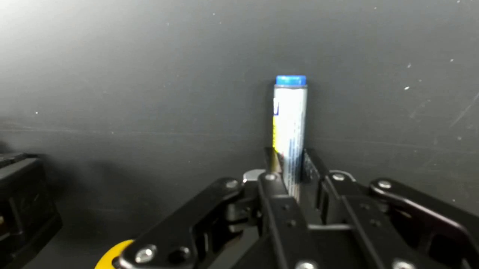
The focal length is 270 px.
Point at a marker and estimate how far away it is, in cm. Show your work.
Location: (290, 115)
Edge pixels: (272, 136), (304, 138)
Apparent size = √((304 − 272)² + (138 − 136)²) = 32 px
Real size ≈ 1.9 cm
Depth = focal length × real size ÷ apparent size = 270 × 1.9 ÷ 32 = 16.0 cm
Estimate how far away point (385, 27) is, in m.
0.16
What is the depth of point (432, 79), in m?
0.17
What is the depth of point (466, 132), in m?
0.17
